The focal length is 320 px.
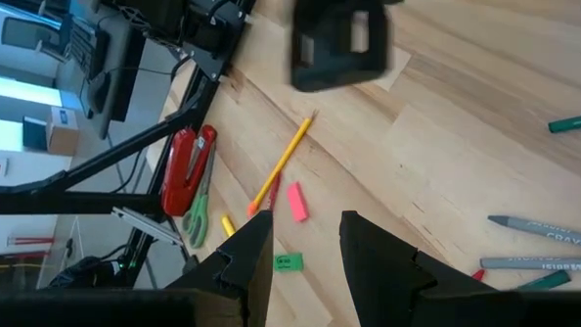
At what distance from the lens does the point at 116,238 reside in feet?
10.297

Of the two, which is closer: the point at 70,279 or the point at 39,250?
the point at 70,279

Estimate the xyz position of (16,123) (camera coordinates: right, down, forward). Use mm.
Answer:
(-4098, -593, 4560)

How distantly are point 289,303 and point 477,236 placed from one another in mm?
239

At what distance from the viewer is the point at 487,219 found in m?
0.260

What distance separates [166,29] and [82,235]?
454.7 cm

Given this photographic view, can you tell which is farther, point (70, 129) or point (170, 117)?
point (70, 129)

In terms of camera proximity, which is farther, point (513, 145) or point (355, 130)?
point (355, 130)

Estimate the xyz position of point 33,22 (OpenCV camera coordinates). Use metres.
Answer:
(-2.864, -1.578, 3.434)

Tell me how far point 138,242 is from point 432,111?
0.689 m

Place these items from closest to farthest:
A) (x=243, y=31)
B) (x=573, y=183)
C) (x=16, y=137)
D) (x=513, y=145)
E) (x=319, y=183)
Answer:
(x=573, y=183) → (x=513, y=145) → (x=319, y=183) → (x=243, y=31) → (x=16, y=137)

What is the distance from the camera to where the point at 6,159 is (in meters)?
4.338

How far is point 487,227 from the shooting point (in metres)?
0.259

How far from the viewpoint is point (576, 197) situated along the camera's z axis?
0.736ft

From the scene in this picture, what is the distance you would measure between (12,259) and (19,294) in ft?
20.774

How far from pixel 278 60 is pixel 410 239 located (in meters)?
0.305

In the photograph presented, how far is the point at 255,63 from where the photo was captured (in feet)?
1.646

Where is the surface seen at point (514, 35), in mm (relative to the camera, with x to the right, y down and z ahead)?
(181, -103, 261)

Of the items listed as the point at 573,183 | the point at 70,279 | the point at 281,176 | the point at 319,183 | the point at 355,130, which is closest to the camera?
the point at 573,183

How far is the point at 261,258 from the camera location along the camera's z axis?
0.239 feet

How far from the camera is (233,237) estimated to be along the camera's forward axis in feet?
0.267

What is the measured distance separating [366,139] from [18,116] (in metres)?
6.024

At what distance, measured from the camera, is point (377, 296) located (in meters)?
0.077
